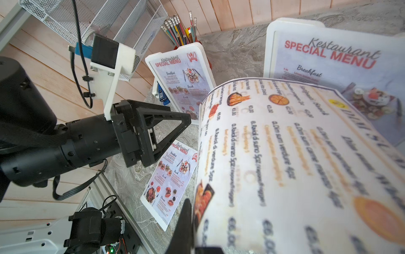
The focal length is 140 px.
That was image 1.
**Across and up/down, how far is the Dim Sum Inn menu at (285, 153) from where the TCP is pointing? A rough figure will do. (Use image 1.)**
Right by 5 centimeters / up by 4 centimeters

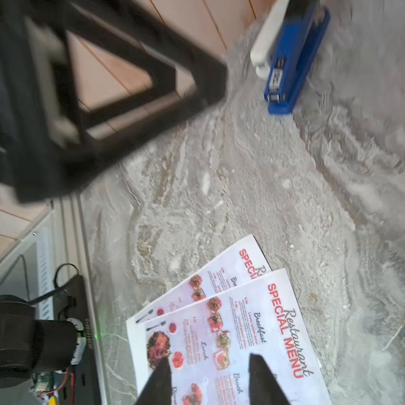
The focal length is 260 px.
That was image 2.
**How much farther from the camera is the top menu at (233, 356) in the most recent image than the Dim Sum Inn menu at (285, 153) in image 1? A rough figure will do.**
18 centimeters

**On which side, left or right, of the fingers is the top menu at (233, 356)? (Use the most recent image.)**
Right

